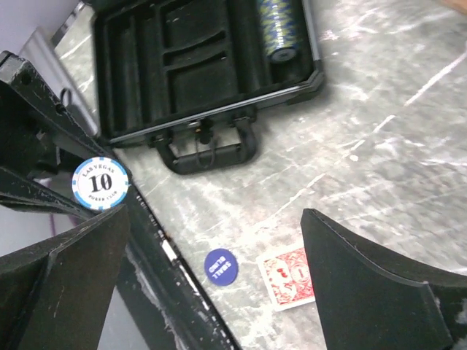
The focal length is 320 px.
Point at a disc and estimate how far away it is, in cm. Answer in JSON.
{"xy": [101, 182], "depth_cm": 23.7}
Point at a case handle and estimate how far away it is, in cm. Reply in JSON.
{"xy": [232, 154], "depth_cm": 40.2}
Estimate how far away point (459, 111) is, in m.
0.321
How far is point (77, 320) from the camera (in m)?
0.099
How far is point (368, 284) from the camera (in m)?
0.078
